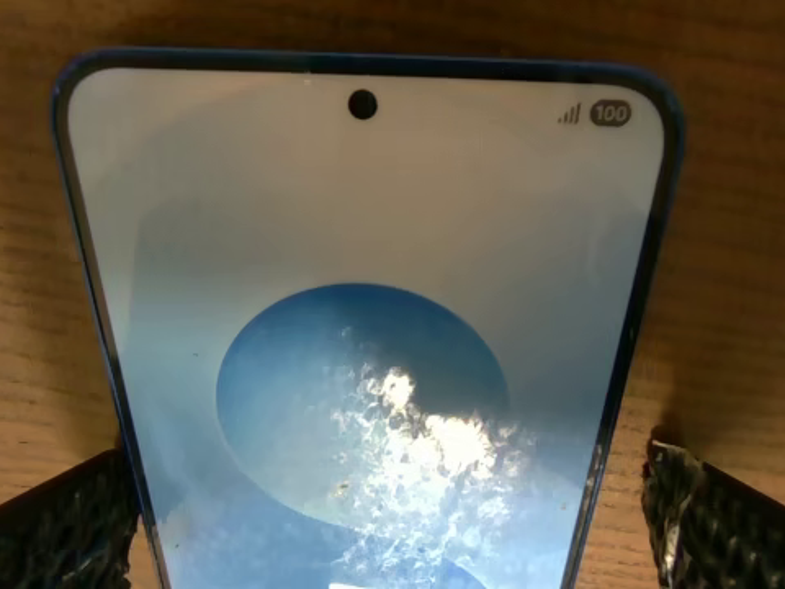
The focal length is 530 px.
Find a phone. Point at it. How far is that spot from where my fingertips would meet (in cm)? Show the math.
Where the fingertips would meet: pixel (394, 483), depth ~ 9.5 cm
Phone: pixel (372, 220), depth ~ 6.7 cm
Ahead = object depth - fingertip depth = 6.7 - 9.5 = -2.8 cm
Right of the fingertips ~ -0.3 cm
Down from the fingertips ~ -4.3 cm
Distance = sqrt(ahead**2 + right**2 + down**2) = sqrt((-2.8)**2 + (-0.3)**2 + (-4.3)**2) = 5.1 cm
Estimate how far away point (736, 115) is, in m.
0.069
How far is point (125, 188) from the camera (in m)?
0.067
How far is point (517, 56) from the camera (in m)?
0.067
